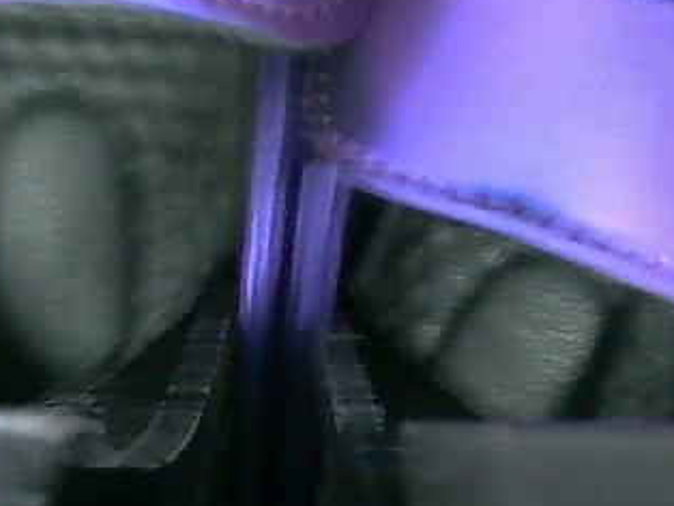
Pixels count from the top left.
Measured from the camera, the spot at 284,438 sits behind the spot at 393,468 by 7.0cm.
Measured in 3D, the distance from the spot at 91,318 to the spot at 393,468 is 11.9cm.
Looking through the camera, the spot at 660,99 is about 8.1cm away.
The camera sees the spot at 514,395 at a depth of 15.0cm.
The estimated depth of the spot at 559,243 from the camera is 8.0cm.
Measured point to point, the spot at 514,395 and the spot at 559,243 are 7.6cm apart.
